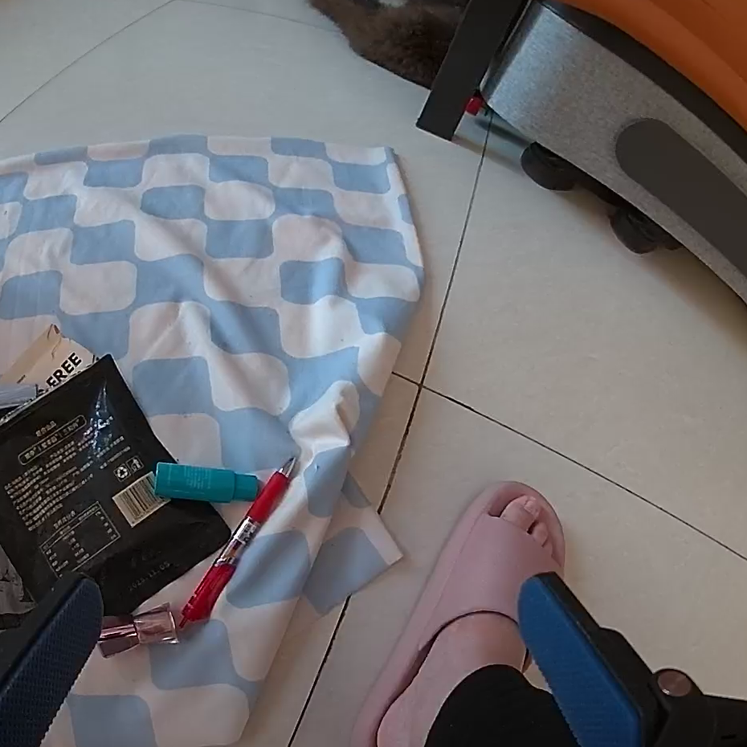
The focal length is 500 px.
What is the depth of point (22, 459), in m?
0.322
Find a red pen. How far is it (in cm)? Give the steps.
Location: (219, 574)
Edges: (190, 622), (292, 457)
Apparent size = sqrt((292 - 190)^2 + (622 - 457)^2) = 194 px
Physical size ≈ 13.3 cm
Distance = focal length * physical size / apparent size = 500 * 13.3 / 194 = 34.3 cm
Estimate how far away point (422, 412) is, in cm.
38.9
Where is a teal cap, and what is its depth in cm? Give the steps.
Location: (174, 480)
Edges: (155, 479), (258, 491)
Apparent size = sqrt((258 - 155)^2 + (491 - 479)^2) = 104 px
Physical size ≈ 7.1 cm
Distance = focal length * physical size / apparent size = 500 * 7.1 / 104 = 34.1 cm
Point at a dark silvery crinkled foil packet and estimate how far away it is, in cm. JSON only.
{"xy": [59, 476], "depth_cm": 32.5}
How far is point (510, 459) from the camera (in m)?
0.390
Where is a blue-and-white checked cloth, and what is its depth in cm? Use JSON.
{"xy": [250, 277], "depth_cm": 40.1}
